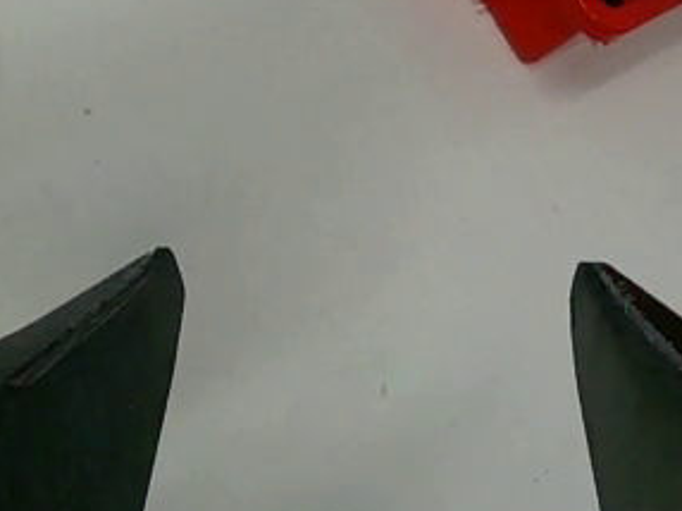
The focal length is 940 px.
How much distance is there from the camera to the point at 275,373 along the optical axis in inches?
16.23

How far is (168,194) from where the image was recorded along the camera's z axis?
0.414 meters

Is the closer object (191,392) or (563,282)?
(191,392)

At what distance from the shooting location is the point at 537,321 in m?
0.476

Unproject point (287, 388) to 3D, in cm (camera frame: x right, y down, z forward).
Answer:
(-2.2, 5.6, 41.3)

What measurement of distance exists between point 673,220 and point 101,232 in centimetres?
32.5

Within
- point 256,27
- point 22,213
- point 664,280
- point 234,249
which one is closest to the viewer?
point 22,213

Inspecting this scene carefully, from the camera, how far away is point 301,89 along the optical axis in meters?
0.456

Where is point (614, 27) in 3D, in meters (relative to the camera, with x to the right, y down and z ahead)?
(0.136, -0.113, 0.450)

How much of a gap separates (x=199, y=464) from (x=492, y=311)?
16.3 centimetres

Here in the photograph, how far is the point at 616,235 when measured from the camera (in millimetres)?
515

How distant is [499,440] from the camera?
44.8 cm

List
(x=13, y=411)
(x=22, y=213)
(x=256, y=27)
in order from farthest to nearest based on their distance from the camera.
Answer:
(x=256, y=27) > (x=22, y=213) > (x=13, y=411)

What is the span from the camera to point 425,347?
17.54 inches

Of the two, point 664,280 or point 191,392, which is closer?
point 191,392

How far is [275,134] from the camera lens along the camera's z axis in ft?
1.454

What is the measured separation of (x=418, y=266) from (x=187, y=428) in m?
0.135

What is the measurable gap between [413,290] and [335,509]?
107 mm

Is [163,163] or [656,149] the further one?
[656,149]

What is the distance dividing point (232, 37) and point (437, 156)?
0.120m

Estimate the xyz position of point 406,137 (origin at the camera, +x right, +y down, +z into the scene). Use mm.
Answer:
(34, -60, 474)

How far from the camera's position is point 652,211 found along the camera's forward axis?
0.530m
